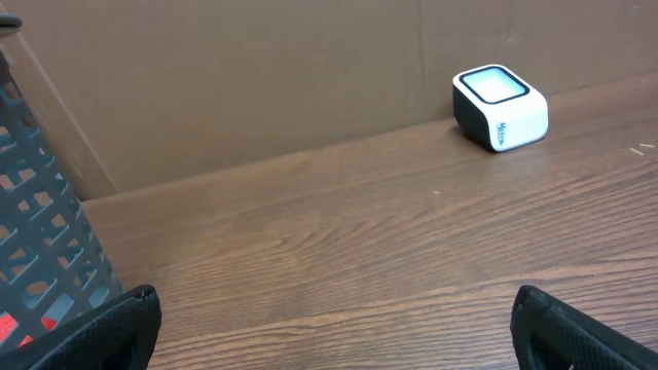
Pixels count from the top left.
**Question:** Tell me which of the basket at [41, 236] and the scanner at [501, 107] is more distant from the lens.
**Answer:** the scanner

